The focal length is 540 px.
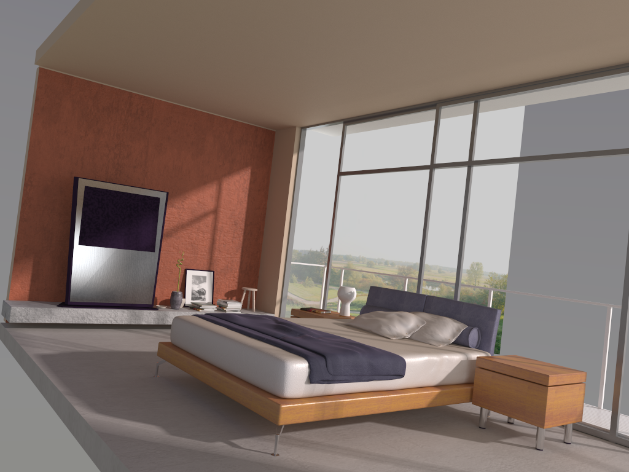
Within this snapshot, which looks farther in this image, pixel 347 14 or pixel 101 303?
pixel 101 303

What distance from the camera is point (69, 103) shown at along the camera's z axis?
272 inches

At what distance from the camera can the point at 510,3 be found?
386 cm

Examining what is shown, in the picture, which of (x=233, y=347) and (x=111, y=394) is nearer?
(x=233, y=347)

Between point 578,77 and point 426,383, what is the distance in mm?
3106

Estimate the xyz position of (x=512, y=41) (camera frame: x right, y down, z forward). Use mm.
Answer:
(1624, -1594, 4466)

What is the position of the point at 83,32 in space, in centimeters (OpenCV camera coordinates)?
(-228, -201, 538)

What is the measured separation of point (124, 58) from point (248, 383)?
4.12 meters

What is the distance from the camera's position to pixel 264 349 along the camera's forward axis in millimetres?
3699

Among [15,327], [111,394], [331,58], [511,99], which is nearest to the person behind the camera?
[111,394]

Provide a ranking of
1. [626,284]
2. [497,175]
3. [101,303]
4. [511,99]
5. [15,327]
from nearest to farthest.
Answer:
1. [626,284]
2. [511,99]
3. [15,327]
4. [101,303]
5. [497,175]

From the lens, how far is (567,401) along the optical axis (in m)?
4.12

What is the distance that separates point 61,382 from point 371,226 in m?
21.4

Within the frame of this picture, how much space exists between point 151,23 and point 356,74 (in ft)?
6.79

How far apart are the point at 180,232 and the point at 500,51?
5.02 metres

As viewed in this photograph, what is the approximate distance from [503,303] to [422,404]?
22200 millimetres

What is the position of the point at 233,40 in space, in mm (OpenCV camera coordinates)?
(-764, -1844, 5150)

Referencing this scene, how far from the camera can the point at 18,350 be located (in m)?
5.50

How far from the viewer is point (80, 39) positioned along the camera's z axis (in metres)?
5.59

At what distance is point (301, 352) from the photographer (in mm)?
3616

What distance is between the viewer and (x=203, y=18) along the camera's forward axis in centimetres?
472

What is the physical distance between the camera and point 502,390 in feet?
13.9

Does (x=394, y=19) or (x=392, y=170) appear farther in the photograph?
(x=392, y=170)
